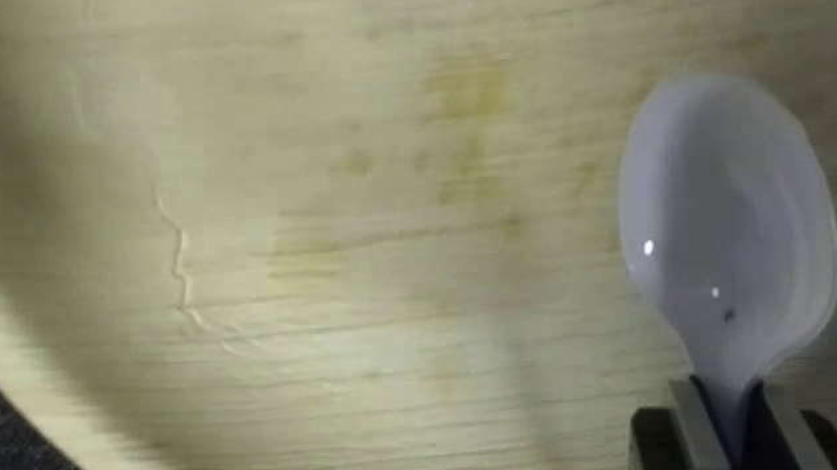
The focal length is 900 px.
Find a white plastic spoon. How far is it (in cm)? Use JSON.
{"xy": [730, 229], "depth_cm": 16.6}
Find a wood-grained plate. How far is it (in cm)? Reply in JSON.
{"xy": [246, 189], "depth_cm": 17.8}
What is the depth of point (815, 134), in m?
0.203
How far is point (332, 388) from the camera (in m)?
0.187
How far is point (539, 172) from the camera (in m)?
0.194
